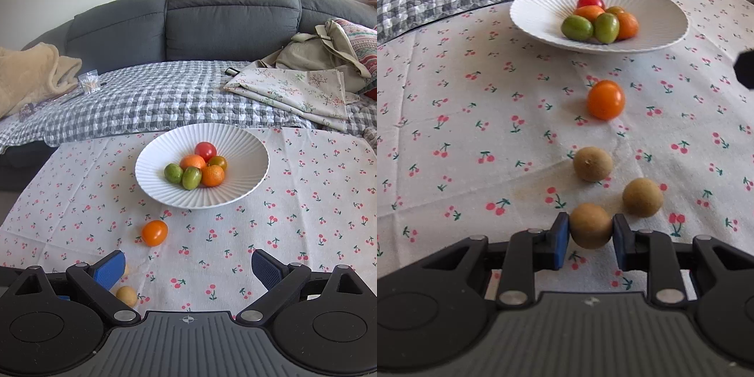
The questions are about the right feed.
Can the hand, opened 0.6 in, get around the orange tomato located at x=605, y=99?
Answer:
no
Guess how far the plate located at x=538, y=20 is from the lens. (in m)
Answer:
0.28 m
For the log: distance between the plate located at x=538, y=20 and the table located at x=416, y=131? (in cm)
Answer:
19 cm
